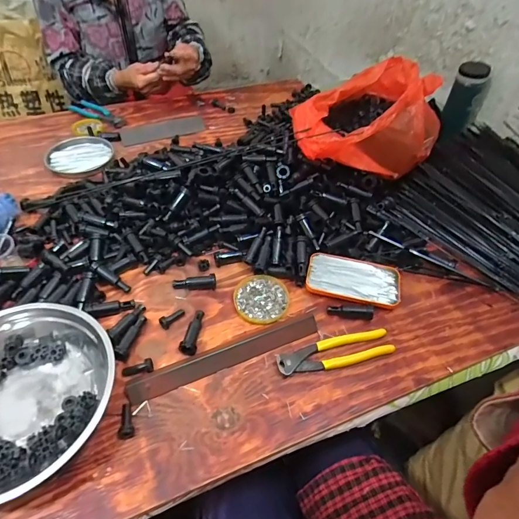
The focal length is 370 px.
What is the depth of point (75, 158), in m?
0.776
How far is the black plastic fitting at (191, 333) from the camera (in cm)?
51.5
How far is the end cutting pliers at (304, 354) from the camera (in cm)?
50.5
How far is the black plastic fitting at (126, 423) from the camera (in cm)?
43.7
